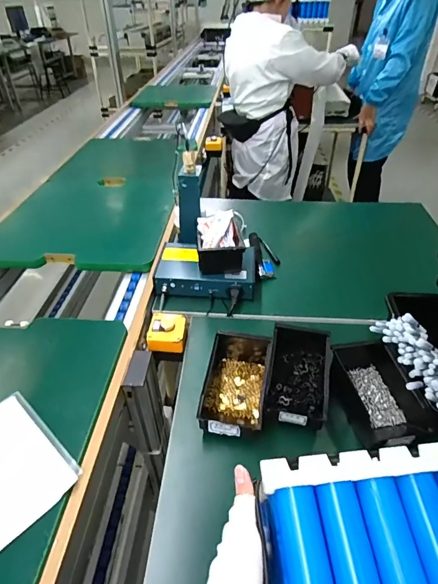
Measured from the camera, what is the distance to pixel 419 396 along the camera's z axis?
583 mm

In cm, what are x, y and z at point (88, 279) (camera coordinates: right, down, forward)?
(-51.8, -4.8, 150.4)

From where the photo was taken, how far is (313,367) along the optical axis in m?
0.694

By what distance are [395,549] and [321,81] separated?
1563 millimetres

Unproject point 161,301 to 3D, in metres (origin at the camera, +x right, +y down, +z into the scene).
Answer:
(-0.131, 0.022, 0.863)

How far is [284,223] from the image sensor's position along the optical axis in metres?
1.303

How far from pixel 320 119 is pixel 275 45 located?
0.621 metres

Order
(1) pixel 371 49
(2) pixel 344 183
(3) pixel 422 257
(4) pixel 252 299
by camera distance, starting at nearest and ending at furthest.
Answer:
(4) pixel 252 299 → (3) pixel 422 257 → (1) pixel 371 49 → (2) pixel 344 183

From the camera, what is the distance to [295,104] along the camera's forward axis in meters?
1.867

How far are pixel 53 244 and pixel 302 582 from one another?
3.557ft

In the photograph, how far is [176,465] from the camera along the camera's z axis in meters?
0.581

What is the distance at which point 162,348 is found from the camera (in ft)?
2.418

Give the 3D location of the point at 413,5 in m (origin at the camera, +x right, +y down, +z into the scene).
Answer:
(0.820, -1.206, 1.596)

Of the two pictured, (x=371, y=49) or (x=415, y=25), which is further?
(x=371, y=49)

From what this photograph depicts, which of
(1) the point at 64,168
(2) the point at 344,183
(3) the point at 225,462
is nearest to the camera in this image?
(3) the point at 225,462

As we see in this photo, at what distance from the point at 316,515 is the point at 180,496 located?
0.857 ft

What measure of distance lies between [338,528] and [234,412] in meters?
0.301

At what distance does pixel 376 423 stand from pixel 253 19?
1.482 m

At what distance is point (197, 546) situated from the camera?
1.745 feet

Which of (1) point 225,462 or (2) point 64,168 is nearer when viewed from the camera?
(1) point 225,462

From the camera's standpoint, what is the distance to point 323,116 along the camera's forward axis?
1902 millimetres

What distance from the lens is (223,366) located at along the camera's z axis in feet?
2.373
